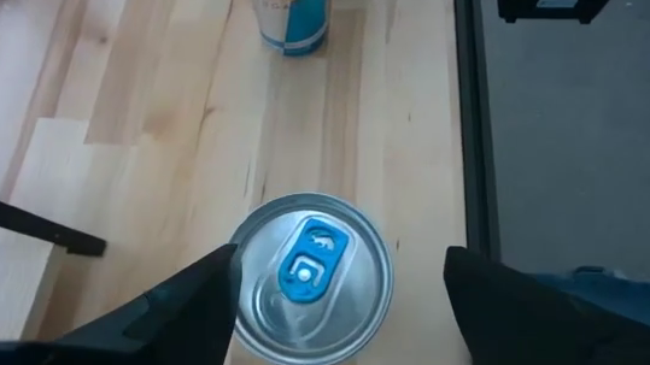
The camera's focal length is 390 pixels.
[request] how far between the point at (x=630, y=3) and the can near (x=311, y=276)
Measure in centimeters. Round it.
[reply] 164 centimetres
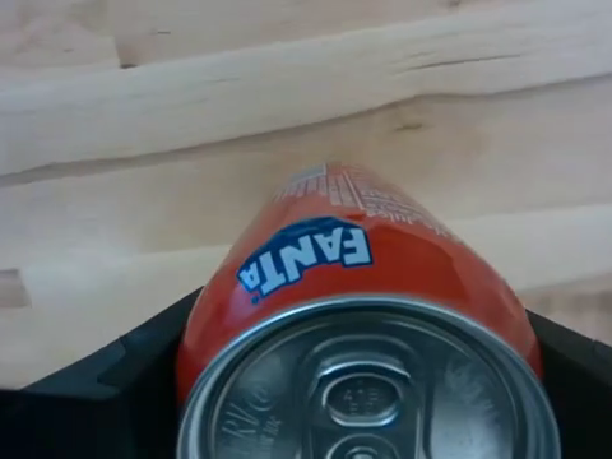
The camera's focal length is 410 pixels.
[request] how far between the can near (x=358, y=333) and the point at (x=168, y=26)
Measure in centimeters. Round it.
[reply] 17 centimetres
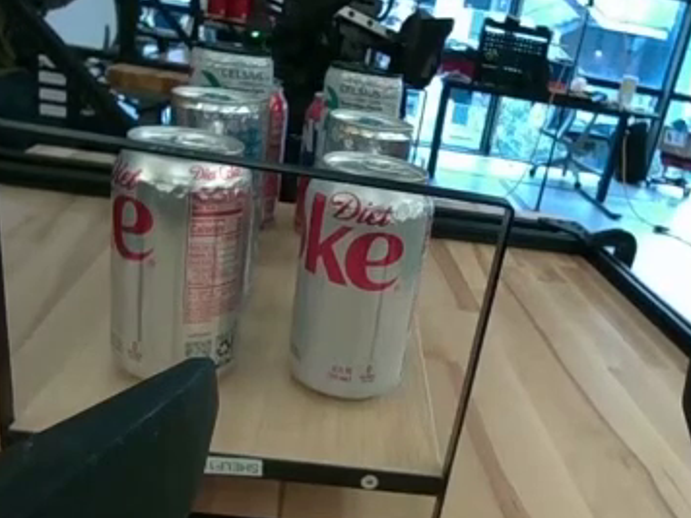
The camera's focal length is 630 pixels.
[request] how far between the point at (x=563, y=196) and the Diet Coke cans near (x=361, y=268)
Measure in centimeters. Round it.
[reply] 420 centimetres
